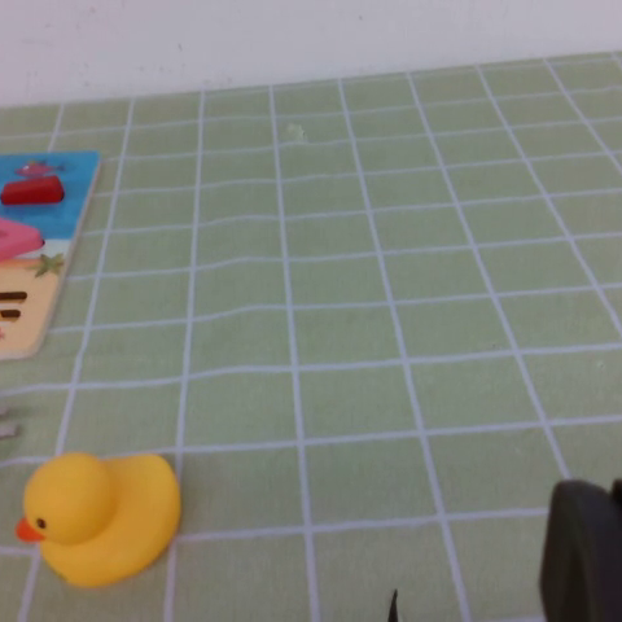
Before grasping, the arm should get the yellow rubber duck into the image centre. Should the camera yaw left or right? left
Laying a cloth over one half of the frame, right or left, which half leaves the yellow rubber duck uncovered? right
